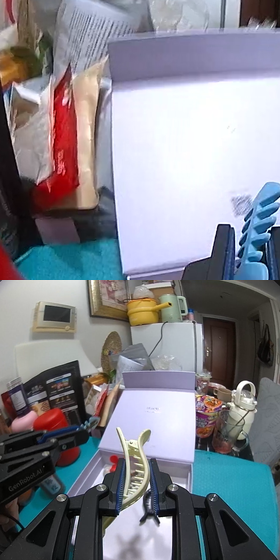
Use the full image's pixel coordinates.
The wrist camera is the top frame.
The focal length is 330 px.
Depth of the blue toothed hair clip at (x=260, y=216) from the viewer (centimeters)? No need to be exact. 11 cm
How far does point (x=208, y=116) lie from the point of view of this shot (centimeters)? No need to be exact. 34 cm
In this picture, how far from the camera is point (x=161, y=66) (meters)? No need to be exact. 0.38 m
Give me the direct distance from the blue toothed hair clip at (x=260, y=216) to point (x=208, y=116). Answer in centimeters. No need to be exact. 24 cm
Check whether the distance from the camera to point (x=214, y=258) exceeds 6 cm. yep
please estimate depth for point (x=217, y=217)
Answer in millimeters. 271 mm
